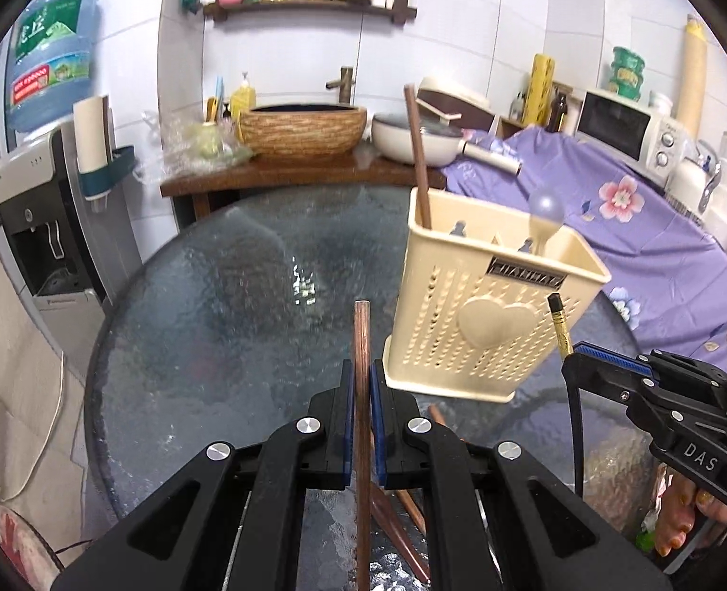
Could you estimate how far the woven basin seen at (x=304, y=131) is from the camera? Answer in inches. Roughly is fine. approximately 25 in
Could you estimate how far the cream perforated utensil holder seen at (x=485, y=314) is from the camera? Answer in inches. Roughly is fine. approximately 7 in
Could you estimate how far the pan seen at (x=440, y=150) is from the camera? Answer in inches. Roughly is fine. approximately 28 in
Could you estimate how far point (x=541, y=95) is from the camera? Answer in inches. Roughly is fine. approximately 33 in
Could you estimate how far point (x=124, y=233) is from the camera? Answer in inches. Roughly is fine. approximately 26 in
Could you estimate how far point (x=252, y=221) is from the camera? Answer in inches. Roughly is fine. approximately 18 in
